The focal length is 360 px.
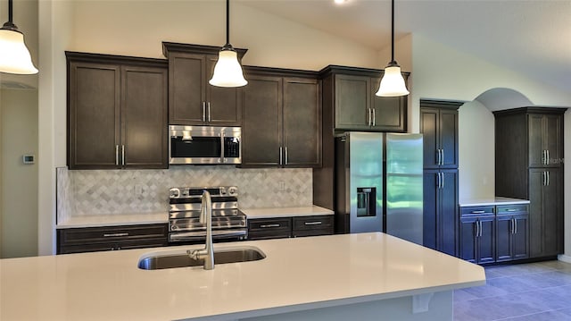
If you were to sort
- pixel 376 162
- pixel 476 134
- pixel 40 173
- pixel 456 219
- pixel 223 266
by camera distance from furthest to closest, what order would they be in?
pixel 476 134
pixel 456 219
pixel 376 162
pixel 40 173
pixel 223 266

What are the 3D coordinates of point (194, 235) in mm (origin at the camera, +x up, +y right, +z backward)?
(-725, -876, -3445)

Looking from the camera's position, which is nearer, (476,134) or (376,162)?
(376,162)

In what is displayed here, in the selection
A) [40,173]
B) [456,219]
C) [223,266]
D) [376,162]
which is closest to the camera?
[223,266]

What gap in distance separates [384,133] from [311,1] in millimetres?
1665

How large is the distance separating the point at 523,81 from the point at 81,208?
222 inches

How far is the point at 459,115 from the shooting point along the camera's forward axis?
17.6 ft

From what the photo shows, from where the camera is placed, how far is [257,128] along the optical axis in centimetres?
400

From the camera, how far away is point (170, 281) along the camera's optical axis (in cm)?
163

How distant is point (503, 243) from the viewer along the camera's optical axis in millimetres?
4891

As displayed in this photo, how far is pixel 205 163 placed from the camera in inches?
148

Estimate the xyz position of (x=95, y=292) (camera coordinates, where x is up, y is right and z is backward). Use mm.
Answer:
(-555, -801, -1498)

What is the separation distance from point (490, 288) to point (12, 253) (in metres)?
5.04

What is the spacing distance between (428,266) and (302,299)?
31.6 inches

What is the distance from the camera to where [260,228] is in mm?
3752

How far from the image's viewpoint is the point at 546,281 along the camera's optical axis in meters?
4.36

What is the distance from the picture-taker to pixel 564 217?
17.1ft

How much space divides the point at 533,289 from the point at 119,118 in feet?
16.2

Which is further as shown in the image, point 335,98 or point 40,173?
point 335,98

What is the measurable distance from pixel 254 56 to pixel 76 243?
276 centimetres

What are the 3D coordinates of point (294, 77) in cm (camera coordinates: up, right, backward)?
(97, 11, -415)

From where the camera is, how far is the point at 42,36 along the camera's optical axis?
3.09 meters
